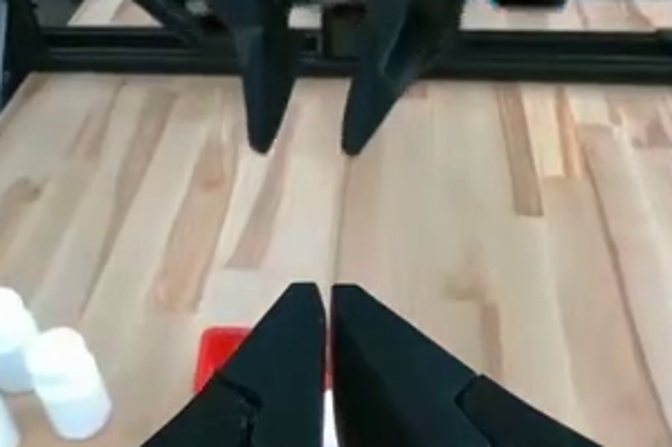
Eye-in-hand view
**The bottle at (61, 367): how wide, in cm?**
3.7

